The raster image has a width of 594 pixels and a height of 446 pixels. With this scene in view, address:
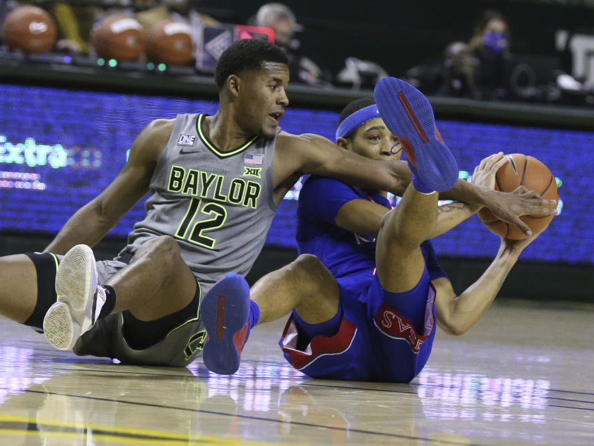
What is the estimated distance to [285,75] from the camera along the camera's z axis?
6.92 metres

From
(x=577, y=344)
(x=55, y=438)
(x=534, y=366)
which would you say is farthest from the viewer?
(x=577, y=344)

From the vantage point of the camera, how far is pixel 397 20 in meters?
22.6

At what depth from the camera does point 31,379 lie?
5.58 m

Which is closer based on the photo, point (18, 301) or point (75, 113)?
point (18, 301)

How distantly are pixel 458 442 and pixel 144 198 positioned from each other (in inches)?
429

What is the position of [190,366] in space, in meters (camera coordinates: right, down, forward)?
(-0.42, 0.57, 6.99)

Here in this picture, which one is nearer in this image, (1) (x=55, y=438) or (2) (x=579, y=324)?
(1) (x=55, y=438)

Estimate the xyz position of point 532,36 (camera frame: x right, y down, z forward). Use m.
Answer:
(3.11, -2.45, 23.24)

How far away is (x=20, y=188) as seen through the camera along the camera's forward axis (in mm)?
14790

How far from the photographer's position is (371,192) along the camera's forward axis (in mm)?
7006

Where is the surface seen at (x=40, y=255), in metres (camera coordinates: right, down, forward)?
(-0.85, 0.11, 5.84)

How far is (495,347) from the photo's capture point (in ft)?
32.8

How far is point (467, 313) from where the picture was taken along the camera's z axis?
6.67m

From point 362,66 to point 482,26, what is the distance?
131 cm

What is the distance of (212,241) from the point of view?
6506 millimetres

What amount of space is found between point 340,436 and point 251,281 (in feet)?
39.5

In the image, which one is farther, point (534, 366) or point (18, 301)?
point (534, 366)

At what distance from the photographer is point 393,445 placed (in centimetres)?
403

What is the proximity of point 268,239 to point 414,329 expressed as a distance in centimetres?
982

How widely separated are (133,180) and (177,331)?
0.88m

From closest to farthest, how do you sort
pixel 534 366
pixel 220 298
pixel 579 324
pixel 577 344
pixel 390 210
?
pixel 220 298, pixel 390 210, pixel 534 366, pixel 577 344, pixel 579 324

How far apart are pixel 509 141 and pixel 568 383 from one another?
386 inches
